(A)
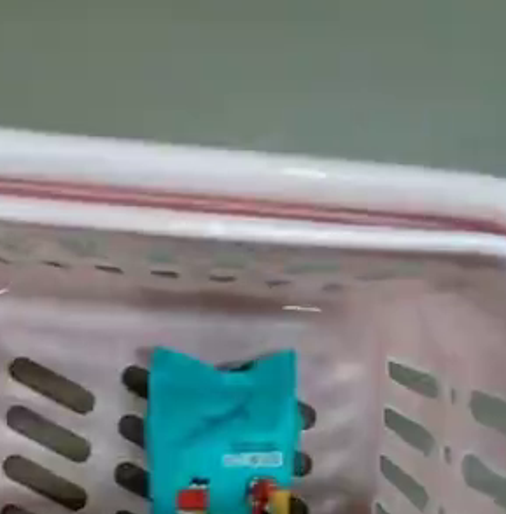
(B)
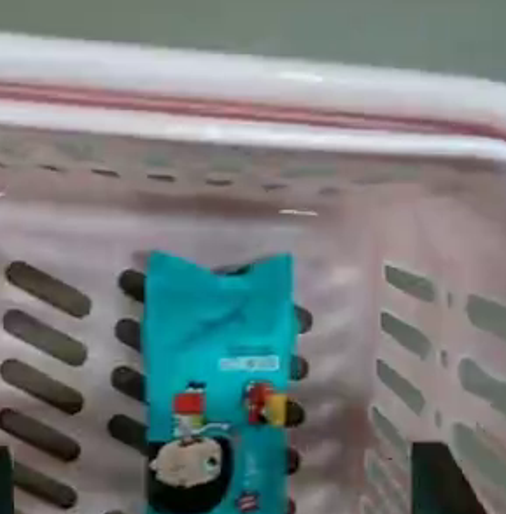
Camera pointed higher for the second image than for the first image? No
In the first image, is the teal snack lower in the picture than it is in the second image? Yes
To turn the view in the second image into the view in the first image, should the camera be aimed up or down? Up
